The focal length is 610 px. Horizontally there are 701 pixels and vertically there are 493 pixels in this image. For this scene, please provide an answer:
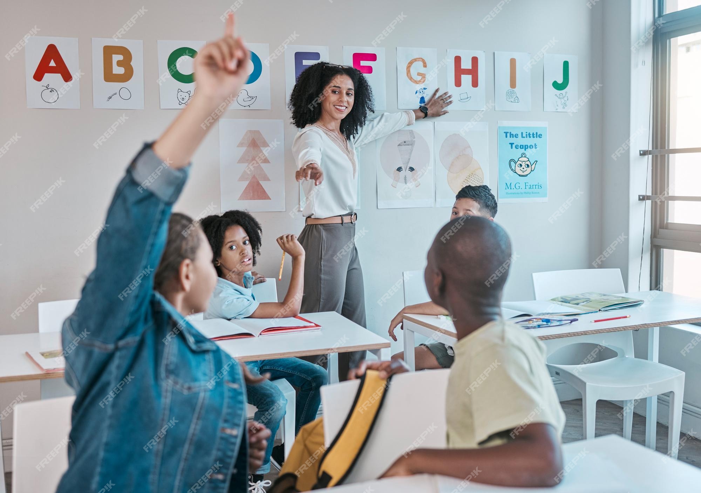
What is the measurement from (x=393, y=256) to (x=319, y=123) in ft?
3.00

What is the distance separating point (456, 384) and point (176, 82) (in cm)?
265

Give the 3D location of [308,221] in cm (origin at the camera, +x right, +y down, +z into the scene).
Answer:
(-22, -13, 325)

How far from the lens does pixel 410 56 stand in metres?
3.56

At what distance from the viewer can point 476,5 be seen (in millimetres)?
3691

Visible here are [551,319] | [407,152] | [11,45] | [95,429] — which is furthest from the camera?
[407,152]

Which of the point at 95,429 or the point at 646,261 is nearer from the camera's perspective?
the point at 95,429

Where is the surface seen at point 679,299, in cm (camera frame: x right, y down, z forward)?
(160, 26, 298)

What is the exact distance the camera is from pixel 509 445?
3.02ft

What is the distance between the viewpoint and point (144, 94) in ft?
10.4

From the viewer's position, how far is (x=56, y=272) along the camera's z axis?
310 centimetres

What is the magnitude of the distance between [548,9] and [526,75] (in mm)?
445

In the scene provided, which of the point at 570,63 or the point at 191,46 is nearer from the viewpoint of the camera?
the point at 191,46

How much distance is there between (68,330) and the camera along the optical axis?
94 centimetres

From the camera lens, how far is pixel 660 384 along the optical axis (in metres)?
2.61

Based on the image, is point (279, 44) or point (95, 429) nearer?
point (95, 429)

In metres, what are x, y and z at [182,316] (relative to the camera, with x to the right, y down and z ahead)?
(-0.30, 0.13, 1.09)

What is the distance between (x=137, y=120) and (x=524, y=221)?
236cm

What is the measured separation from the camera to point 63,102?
3.06 meters

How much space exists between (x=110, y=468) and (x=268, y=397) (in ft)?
4.95

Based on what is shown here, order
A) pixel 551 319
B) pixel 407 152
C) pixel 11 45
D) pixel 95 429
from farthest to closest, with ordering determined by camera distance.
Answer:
pixel 407 152 → pixel 11 45 → pixel 551 319 → pixel 95 429

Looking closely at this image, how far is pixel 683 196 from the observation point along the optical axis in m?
3.53

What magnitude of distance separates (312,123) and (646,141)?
2068 mm
